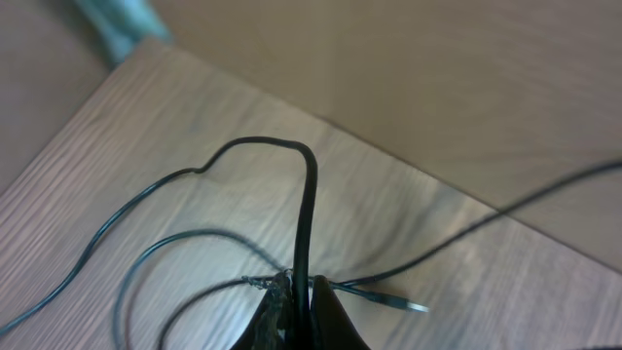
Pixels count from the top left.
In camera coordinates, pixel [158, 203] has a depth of 31.4 cm.
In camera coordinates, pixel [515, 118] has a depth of 19.4 cm.
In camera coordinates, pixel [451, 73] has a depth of 19.2 cm.
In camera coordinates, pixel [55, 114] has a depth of 33.0 cm.
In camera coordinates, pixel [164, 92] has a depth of 35.3 cm.
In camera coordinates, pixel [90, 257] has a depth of 29.9 cm.
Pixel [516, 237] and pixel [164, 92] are 39.2 cm apart.
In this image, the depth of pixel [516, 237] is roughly 29.5 cm.
